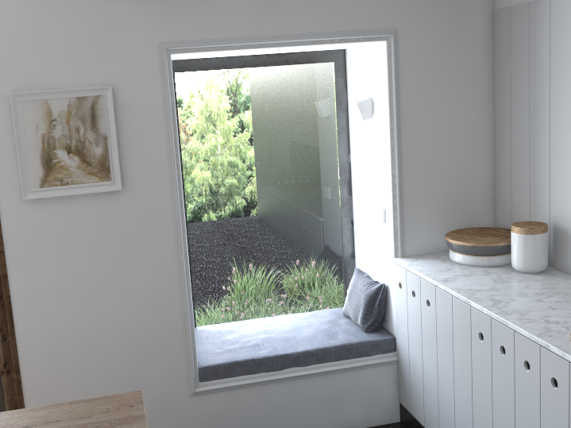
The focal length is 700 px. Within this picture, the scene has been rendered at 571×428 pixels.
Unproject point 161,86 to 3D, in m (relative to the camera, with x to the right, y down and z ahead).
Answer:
(-0.56, -0.58, 3.15)

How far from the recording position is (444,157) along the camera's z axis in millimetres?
3571

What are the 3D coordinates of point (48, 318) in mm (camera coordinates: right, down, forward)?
(-1092, 479, 3190)

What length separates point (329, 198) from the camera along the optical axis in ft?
13.4

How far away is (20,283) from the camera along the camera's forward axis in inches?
123

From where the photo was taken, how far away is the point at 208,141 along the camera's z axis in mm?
3847

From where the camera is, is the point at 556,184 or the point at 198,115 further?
the point at 198,115

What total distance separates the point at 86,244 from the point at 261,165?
1.16 metres

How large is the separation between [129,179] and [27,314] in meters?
0.77

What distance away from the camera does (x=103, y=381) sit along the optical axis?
3.31 meters

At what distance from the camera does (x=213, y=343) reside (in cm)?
371

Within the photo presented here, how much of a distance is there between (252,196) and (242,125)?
0.40 metres

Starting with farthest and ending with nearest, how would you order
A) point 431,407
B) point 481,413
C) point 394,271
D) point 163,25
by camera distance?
point 394,271
point 431,407
point 163,25
point 481,413

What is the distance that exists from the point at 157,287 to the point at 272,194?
0.99m

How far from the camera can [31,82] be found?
9.85ft

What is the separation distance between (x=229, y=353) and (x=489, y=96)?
1.85m

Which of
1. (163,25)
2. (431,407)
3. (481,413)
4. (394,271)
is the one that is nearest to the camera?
(481,413)

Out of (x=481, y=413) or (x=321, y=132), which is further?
(x=321, y=132)

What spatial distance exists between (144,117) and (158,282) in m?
0.77

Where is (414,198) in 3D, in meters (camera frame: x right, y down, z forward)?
(0.64, -0.08, 3.56)

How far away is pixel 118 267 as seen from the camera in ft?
10.6

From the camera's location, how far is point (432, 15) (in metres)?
3.43

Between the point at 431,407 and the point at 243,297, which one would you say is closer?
the point at 431,407
